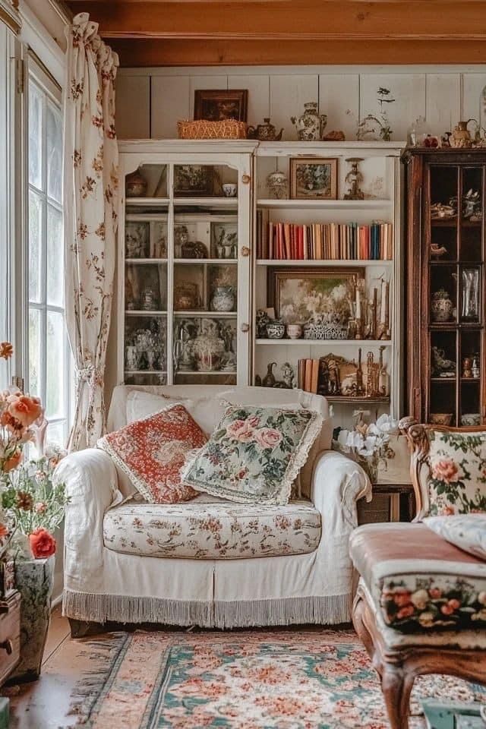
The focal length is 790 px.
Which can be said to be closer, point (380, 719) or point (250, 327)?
point (380, 719)

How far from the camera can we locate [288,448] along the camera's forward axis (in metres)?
3.41

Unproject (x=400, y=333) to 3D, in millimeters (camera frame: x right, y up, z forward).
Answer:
(841, 164, 4219)

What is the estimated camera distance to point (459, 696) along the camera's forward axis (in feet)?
8.08

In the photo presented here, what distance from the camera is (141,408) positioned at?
3787mm

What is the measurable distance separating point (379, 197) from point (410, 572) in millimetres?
2753

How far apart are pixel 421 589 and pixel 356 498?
3.71 feet

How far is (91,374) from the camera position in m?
3.85

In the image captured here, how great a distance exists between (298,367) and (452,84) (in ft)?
5.98

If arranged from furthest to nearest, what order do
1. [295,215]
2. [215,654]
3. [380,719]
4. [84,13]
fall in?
[295,215]
[84,13]
[215,654]
[380,719]

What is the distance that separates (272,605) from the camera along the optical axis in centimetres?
309

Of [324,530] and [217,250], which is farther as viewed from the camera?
[217,250]

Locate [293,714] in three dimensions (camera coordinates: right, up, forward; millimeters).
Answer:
(152, -1054, 2383)

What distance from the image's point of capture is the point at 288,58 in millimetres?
4344

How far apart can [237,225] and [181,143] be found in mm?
519

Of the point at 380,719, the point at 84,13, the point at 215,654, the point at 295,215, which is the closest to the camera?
the point at 380,719

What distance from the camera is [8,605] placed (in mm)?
2455

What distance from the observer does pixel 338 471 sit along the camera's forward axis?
3.19m

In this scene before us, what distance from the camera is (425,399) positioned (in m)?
4.07

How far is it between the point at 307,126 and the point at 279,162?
0.81ft

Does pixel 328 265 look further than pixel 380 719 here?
Yes

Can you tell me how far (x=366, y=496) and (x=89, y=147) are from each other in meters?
2.10

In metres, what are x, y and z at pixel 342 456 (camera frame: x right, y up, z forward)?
(0.44, -0.41, 3.47)
